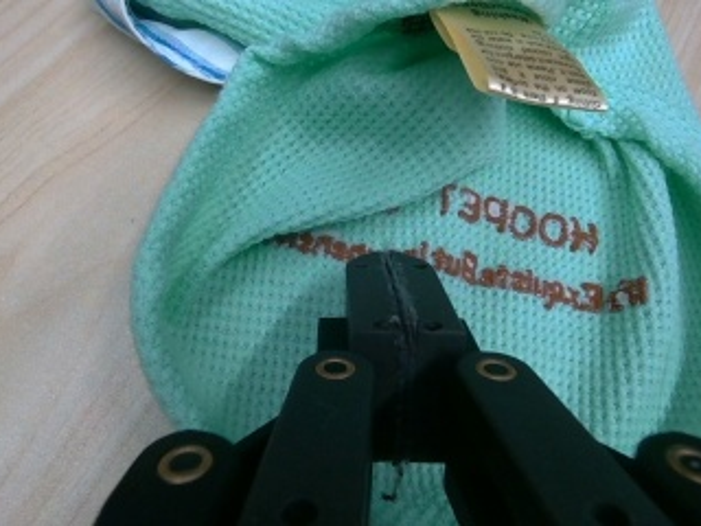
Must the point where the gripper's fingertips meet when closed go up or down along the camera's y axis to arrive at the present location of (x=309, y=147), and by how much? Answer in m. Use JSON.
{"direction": "up", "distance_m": 0.033}

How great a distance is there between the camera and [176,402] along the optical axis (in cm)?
10.1

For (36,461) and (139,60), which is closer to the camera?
(36,461)

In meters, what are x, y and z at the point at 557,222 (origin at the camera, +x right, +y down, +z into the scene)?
(0.054, -0.011, 0.124)

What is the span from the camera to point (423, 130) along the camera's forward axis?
0.402 feet

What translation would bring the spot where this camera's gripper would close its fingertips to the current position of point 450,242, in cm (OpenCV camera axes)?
(1.6, -1.3, 0.4)

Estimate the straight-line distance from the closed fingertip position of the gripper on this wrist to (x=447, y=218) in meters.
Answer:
0.026

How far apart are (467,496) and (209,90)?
117mm

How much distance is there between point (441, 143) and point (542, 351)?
57mm

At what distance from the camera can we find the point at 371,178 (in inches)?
3.94

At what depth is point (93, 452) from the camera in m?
0.101

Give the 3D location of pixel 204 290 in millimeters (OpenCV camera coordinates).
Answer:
(-29, 5, 94)

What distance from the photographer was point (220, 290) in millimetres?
94

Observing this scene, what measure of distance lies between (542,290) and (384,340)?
59 millimetres

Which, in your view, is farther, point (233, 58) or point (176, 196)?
point (233, 58)

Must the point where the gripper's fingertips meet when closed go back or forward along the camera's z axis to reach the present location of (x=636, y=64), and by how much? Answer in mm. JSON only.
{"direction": "forward", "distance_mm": 18}

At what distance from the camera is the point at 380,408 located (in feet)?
0.255

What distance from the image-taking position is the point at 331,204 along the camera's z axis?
9.7cm

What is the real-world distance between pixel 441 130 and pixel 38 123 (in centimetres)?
10.6

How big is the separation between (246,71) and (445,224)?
0.059m

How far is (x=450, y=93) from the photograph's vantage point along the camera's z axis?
0.123 meters

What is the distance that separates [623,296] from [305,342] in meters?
0.080

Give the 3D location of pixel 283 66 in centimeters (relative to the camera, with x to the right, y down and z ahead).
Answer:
(-1.5, -4.3, 10.3)

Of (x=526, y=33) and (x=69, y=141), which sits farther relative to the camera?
(x=69, y=141)

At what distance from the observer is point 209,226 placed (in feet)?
0.316
